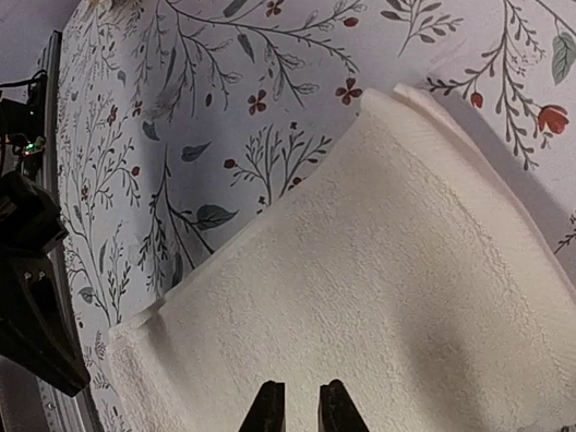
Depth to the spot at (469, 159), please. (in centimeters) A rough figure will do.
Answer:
Approximately 12 centimeters.
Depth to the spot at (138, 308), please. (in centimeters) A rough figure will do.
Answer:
Approximately 24 centimeters.
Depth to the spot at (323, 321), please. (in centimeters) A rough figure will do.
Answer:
Approximately 14 centimeters.
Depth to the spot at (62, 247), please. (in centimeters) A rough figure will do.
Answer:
Approximately 33 centimeters.
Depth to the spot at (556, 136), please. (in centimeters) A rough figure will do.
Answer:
Approximately 11 centimeters.
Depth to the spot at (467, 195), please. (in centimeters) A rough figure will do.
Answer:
Approximately 12 centimeters.
